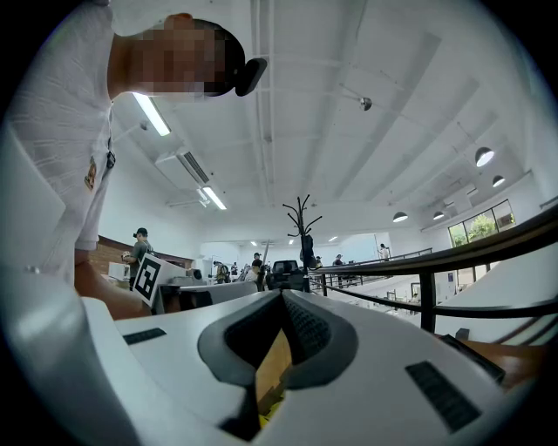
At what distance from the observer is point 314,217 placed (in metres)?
5.33

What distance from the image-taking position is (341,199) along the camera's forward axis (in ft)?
17.55

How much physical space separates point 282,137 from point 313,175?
1.62 metres

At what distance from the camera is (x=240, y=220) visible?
5.51 metres

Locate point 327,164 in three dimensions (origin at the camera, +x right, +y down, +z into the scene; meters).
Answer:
(1.481, -1.828, 3.682)

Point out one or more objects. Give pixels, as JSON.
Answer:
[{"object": "coat stand", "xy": [299, 220]}]

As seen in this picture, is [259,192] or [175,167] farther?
[259,192]

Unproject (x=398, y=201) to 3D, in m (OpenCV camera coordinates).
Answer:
(5.579, -1.053, 4.889)

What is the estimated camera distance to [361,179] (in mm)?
4233

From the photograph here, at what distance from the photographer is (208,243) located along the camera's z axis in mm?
5594

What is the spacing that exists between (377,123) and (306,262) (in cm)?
366.7

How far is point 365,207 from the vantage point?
17.391 ft

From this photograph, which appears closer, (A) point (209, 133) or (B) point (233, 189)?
(A) point (209, 133)

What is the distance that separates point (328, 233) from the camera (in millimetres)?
5235

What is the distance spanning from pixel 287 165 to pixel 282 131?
1.15 meters

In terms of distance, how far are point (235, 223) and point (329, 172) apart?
163.25 inches

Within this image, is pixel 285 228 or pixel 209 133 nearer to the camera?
pixel 209 133

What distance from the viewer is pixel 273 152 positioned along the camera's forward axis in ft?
9.72
